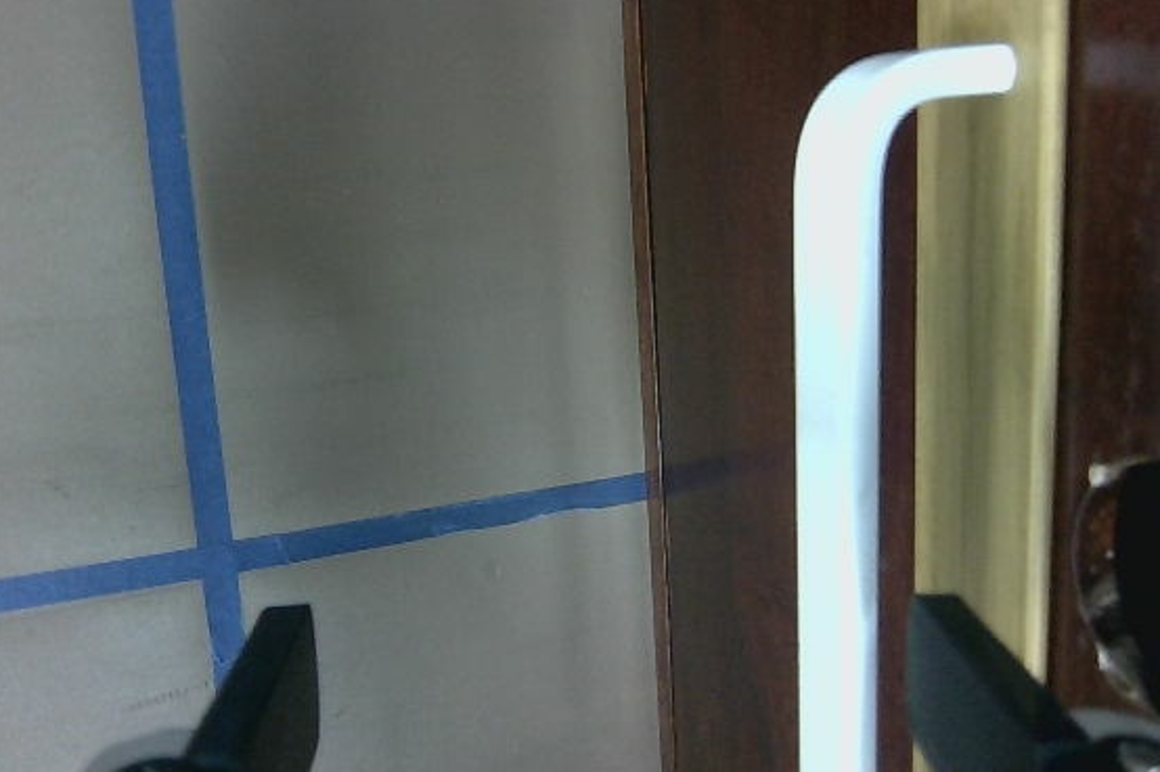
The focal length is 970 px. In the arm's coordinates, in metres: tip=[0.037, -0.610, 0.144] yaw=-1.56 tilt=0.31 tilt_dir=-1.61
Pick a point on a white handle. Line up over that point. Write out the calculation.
White handle: pixel (855, 114)
Going straight down, the gripper lands at: (425, 403)
Gap right in the image ≈ 0.034 m
Gap up in the image ≈ 0.082 m
Image right, in the arm's axes = (cos(yaw), sin(yaw)) = (cos(-1.56), sin(-1.56)) = (0.011, -1.000)
Image up, in the arm's axes = (-sin(yaw), cos(yaw)) = (1.000, 0.011)
Move = gap right × image right + gap up × image up = 0.034 × (0.011, -1.000) + 0.082 × (1.000, 0.011) = (0.082, -0.033) m
Goal = tip + move = (0.037, -0.610) + (0.082, -0.033) = (0.119, -0.643) m
Distance to move = √(0.082² + (-0.033)²) = 0.088 m
Lined up before moving (within 0.02 m)? 0.088 ≥ 0.02, so no
